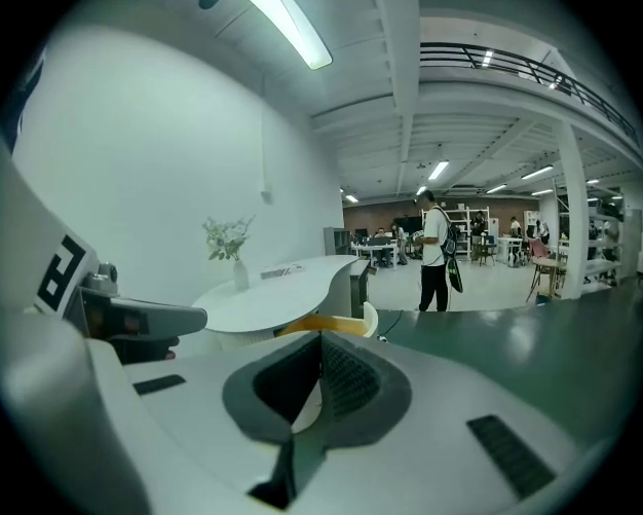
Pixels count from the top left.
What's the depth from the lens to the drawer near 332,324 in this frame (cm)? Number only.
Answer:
61.3
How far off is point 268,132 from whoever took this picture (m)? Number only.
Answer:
1.018
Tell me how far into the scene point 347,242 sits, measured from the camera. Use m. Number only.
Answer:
2.499
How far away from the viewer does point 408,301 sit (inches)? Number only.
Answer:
89.3
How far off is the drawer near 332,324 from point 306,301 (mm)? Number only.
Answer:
212
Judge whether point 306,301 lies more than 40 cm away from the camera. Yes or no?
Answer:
yes
